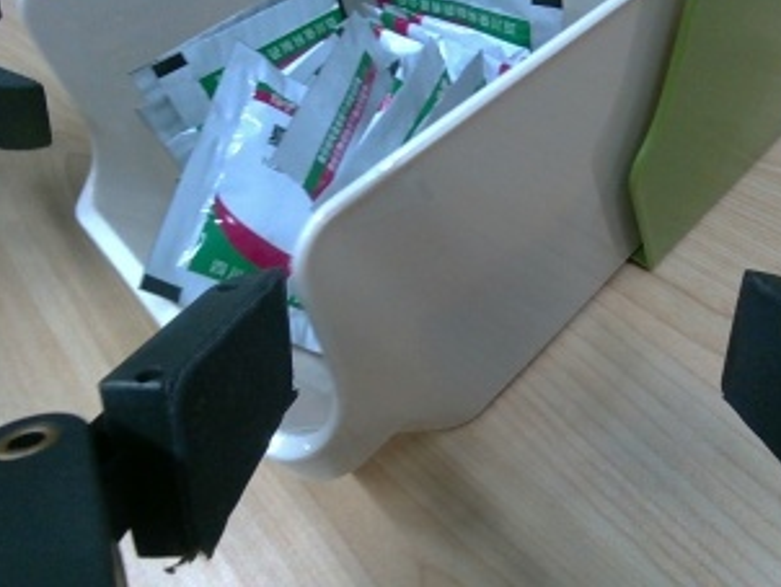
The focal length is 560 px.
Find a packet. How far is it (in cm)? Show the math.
Pixel: (350, 86)
Edges: (310, 93), (365, 122)
Size in pixels = √((365 − 310)² + (122 − 93)²) = 62 px
Physical size ≈ 1.7 cm
Depth = focal length × physical size ÷ size in pixels = 560 × 1.7 ÷ 62 = 15.4 cm
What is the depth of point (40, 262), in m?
0.242
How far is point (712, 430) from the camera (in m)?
0.169
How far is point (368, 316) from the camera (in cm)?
10.2
